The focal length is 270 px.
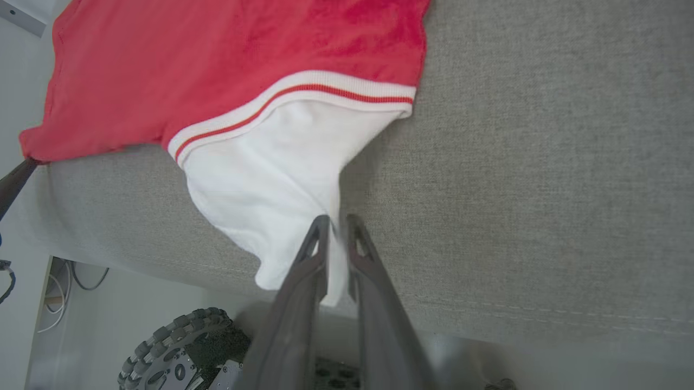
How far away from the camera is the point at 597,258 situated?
104 millimetres

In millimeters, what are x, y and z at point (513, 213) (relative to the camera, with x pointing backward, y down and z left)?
(-118, 9, -74)

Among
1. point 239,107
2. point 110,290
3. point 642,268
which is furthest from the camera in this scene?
point 110,290

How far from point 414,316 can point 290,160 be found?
0.367 ft

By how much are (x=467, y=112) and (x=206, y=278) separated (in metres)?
0.216

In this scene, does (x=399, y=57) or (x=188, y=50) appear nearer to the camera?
(x=399, y=57)

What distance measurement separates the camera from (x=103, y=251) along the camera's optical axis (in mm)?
252

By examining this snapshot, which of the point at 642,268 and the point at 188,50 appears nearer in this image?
the point at 642,268

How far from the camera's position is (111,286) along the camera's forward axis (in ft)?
2.332

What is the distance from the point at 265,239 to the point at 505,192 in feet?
0.398

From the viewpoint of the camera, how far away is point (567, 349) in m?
0.122

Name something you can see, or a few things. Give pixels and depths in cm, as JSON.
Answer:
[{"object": "garment", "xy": [216, 70], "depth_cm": 16.9}, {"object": "treaded wheel", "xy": [179, 346], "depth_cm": 41.0}]

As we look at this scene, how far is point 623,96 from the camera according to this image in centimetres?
10.0

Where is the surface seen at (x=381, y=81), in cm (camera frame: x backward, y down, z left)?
(-12.7, -5.3, -1.7)

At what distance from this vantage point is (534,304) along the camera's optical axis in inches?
4.89

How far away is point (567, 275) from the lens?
0.113 meters

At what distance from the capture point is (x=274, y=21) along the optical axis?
0.154m

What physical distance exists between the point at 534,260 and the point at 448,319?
55mm
